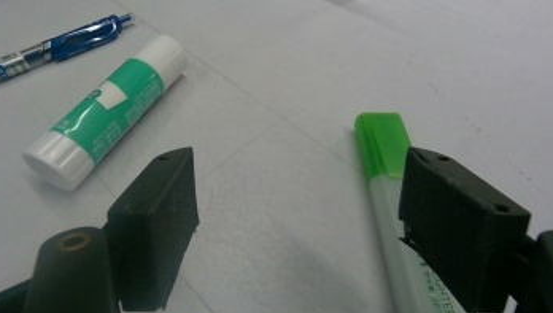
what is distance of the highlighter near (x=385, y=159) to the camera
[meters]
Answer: I'd estimate 0.159 m.
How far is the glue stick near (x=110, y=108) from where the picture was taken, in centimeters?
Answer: Estimated at 16.0 cm.
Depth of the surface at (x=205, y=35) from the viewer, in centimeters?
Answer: Looks like 23.9 cm.
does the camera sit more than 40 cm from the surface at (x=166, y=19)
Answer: No.
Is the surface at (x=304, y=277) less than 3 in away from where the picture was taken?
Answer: No.
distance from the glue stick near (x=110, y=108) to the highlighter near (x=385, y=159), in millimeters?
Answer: It comes to 130 mm.
